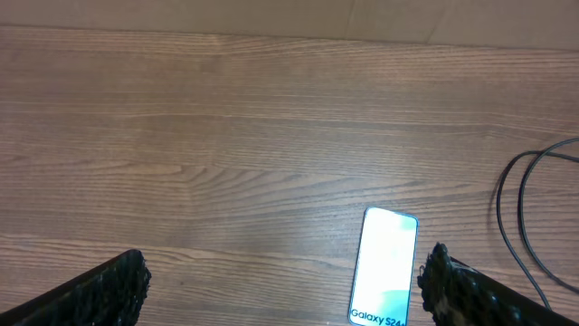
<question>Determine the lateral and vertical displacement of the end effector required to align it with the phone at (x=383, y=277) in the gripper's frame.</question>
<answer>It needs 12.7 centimeters right and 24.3 centimeters down.</answer>
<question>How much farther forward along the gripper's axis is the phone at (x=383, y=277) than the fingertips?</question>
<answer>Still 22.0 centimeters.</answer>
